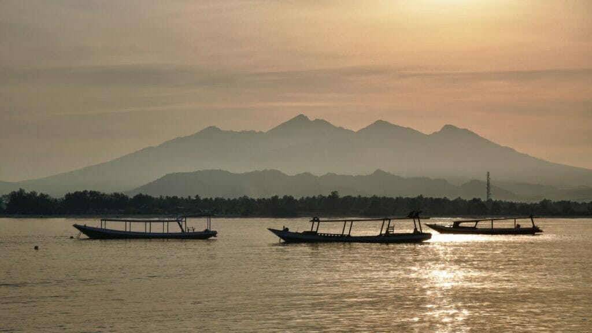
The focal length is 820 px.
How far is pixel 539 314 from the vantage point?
234 feet

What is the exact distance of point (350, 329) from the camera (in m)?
62.9

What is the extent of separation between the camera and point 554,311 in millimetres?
72938

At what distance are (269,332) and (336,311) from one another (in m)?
10.8

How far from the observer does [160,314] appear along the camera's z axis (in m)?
71.4

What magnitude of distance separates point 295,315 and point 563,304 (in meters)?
26.2

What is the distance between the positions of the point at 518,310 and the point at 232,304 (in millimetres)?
26019

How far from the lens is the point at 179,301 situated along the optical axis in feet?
259

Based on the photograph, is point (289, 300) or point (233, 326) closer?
point (233, 326)

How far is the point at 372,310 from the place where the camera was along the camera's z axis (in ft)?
238

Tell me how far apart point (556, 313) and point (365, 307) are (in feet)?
54.7

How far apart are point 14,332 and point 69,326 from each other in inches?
167

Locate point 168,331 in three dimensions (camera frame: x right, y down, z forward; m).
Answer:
(-9.79, 12.67, 63.09)

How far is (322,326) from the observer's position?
6431 cm

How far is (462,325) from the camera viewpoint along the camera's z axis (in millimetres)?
65438

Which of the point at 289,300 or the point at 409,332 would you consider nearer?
the point at 409,332

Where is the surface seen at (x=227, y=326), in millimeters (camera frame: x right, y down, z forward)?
(-5393, 12628, 64688)

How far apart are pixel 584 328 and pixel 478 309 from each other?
11.7 m

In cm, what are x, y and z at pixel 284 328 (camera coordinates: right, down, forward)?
(-92, 1256, 6388)

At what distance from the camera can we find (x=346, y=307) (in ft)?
244
